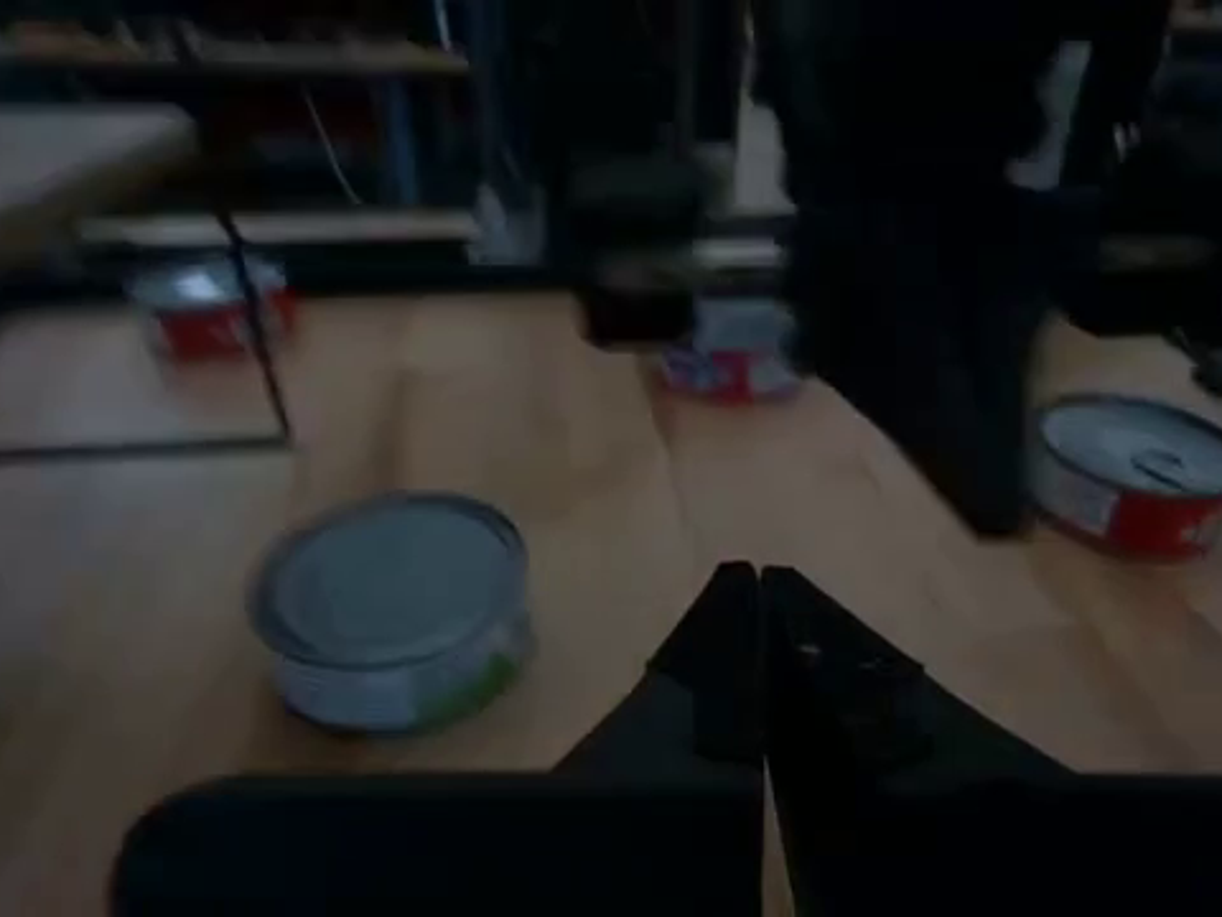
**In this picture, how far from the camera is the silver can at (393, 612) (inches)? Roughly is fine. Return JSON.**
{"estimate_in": 10}

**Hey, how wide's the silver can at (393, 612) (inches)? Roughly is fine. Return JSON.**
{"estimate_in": 3}

